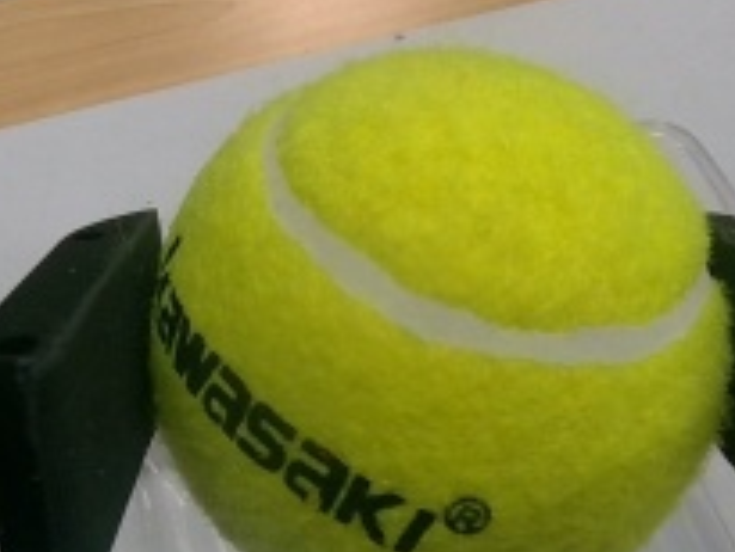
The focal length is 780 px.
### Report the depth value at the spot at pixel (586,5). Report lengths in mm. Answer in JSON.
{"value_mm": 315}

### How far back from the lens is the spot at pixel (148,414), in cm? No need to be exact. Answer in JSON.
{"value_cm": 10}

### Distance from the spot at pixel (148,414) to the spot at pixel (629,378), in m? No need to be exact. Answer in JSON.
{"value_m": 0.06}

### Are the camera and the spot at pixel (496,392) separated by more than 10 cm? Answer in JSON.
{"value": false}

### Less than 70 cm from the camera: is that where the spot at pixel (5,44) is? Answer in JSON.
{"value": true}

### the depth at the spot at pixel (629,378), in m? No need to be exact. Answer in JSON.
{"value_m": 0.08}

